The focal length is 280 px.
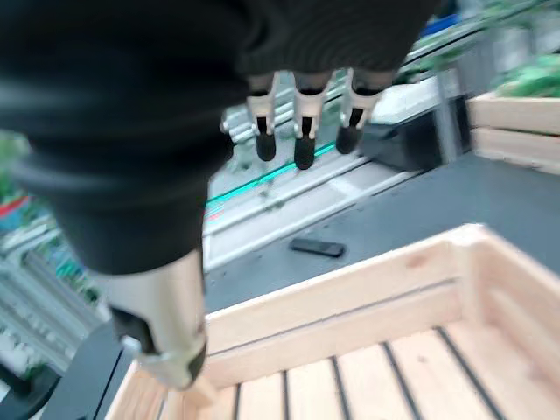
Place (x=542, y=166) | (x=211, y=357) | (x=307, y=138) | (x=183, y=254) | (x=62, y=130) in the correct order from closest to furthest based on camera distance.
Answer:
(x=62, y=130)
(x=183, y=254)
(x=307, y=138)
(x=211, y=357)
(x=542, y=166)

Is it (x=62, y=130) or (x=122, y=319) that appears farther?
(x=122, y=319)

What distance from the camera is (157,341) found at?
0.275 ft

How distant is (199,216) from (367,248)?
53.6 centimetres

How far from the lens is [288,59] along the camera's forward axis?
0.061 m

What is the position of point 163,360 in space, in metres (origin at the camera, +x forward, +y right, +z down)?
(0.088, -0.033, 0.044)

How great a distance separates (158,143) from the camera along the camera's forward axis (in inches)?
2.14

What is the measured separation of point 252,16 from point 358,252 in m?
0.544

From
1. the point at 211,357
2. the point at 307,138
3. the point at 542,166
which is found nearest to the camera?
the point at 307,138

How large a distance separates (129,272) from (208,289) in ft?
2.132

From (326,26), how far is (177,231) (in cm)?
5.4

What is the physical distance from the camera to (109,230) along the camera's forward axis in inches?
2.38

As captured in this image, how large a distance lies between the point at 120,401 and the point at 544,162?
2.377ft

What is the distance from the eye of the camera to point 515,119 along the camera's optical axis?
52.6 centimetres

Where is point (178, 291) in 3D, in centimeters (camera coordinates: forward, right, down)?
(7.6, -2.5, 1.9)

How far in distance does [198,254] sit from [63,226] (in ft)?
0.102

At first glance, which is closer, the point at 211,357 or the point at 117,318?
the point at 117,318

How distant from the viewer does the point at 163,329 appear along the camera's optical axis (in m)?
0.081

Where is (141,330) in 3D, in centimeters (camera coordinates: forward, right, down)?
(8.1, -3.7, 3.2)

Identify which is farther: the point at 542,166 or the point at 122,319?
the point at 542,166

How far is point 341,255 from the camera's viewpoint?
1.874ft

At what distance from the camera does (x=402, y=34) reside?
0.063 metres

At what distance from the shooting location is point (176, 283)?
74 mm
